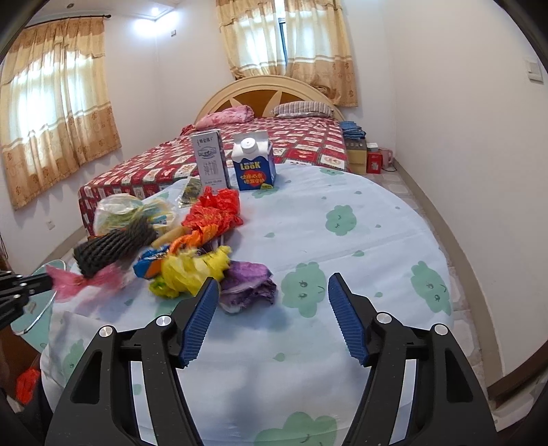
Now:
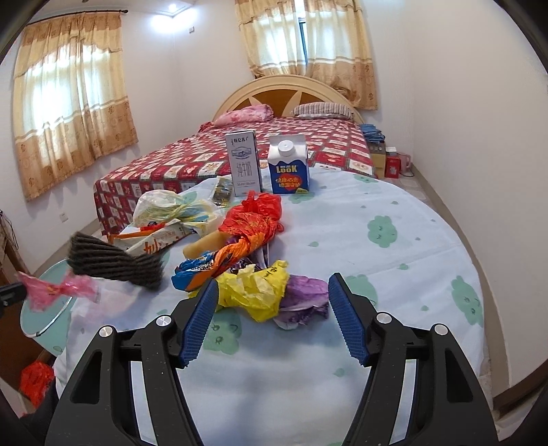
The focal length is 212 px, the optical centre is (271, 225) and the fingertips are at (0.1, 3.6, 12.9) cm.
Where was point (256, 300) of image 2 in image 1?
[195, 280]
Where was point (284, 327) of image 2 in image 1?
[228, 310]
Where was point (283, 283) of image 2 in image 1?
[221, 266]
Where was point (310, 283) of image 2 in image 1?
[251, 267]
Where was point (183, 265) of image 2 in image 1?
[143, 255]
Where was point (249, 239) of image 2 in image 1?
[202, 231]
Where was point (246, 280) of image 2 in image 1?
[186, 262]
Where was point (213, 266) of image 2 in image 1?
[167, 254]
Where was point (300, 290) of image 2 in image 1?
[241, 273]
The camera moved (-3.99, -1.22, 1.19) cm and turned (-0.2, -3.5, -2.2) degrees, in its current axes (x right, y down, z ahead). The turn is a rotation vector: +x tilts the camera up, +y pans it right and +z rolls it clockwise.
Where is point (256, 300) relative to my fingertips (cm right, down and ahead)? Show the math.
Same point in image 1: (195, 280)
Lens distortion: too large to triangulate
Depth by eye ≈ 14.8 cm
Right of the camera ≈ -1.1 cm
Down from the camera ≈ 5.5 cm
Offset = (right, down, depth) − fingertips = (-1.1, 5.5, 14.8) − (0.1, 3.6, 12.9) = (-1.2, 1.9, 1.9) cm
Between the fingers? no
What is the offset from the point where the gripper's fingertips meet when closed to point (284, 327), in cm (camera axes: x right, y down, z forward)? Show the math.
Same point in image 1: (228, 310)
Lens distortion: too large to triangulate
Depth by eye ≈ 16.5 cm
Right of the camera ≈ 1.1 cm
Down from the camera ≈ 8.6 cm
Offset = (right, down, depth) − fingertips = (1.1, 8.6, 16.5) − (0.1, 3.6, 12.9) = (1.0, 5.0, 3.6) cm
Between the fingers? no
